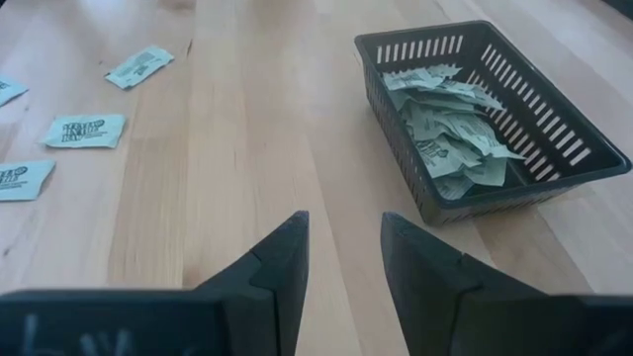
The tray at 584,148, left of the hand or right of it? right
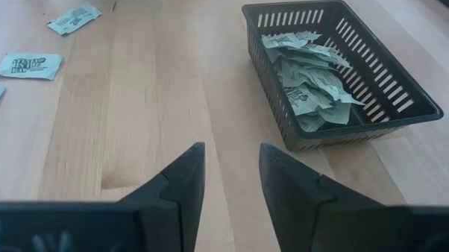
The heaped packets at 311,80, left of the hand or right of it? right
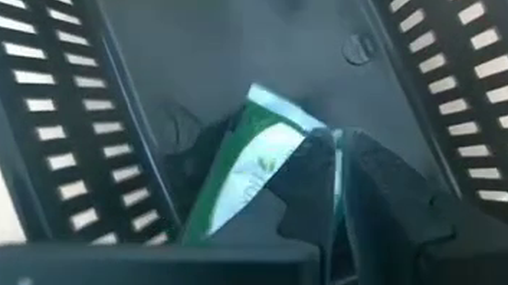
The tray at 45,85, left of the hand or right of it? left
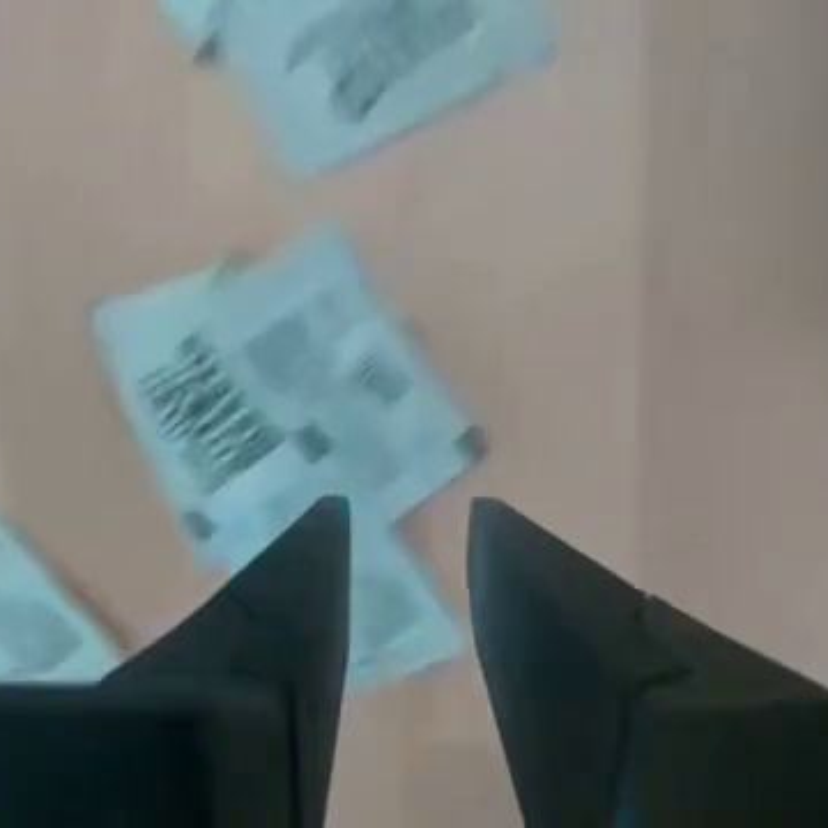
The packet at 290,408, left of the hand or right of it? left
